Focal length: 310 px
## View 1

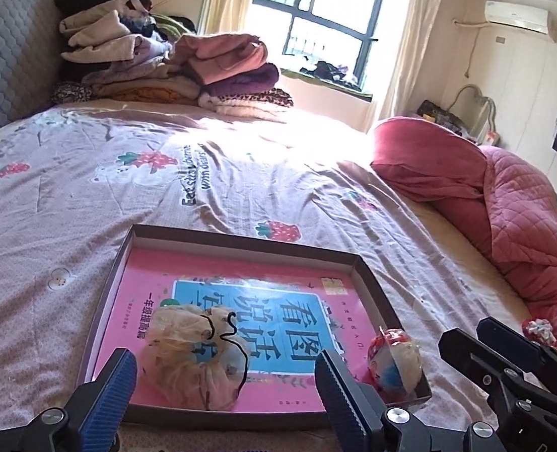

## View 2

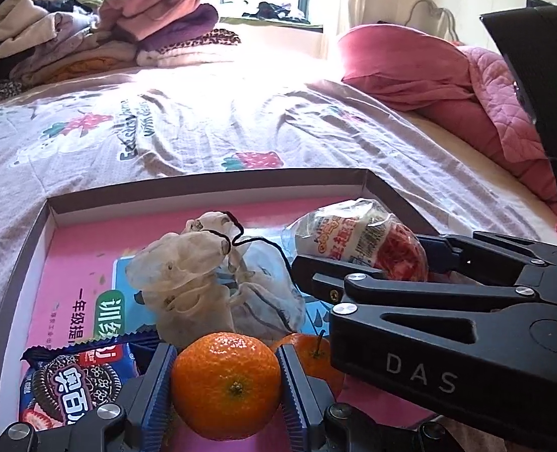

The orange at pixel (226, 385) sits 9 cm from the camera.
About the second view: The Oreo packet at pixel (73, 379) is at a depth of 9 cm.
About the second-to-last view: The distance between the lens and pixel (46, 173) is 42 cm.
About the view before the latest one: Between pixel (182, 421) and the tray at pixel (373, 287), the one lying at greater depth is the tray at pixel (373, 287).
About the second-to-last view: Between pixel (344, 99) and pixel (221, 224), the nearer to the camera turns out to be pixel (221, 224).
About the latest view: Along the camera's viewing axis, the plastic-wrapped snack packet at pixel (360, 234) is 14 cm out.
